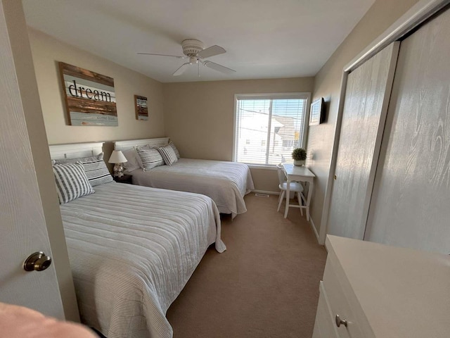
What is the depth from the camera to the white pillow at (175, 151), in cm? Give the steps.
Opposite edges: (169, 141), (180, 157)
Actual span across the view: about 43.7 cm
Apparent span = sqrt((180 - 169)^2 + (157 - 141)^2) = 19 px
Focal length: about 180 px
Distance = focal length * actual span / apparent span = 180 * 43.7 / 19 = 414.0 cm
